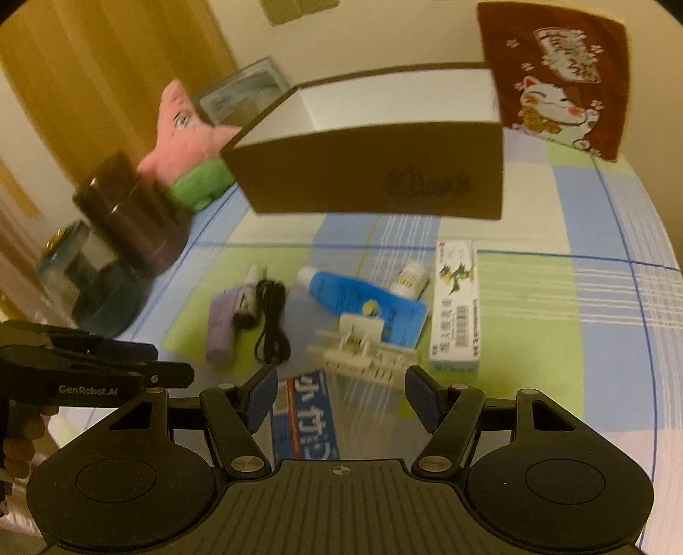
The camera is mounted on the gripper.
| the lilac tube at x=221, y=327 vs the long white carton at x=457, y=308 farther | the lilac tube |
| deeper object, the red cat cushion at x=559, y=73 vs the spot at x=413, y=382 | the red cat cushion at x=559, y=73 |
| depth order the blue tube at x=363, y=303 vs the pink star plush at x=188, y=145 - farther | the pink star plush |
| farthest of the blue packet at x=305, y=419 and the spot at x=164, y=186 | the spot at x=164, y=186 |
| direct distance the long white carton at x=457, y=308–the brown box at x=376, y=171 | 17.2 centimetres |
| distance from camera to the brown box at x=376, y=171 | 32.1 centimetres |
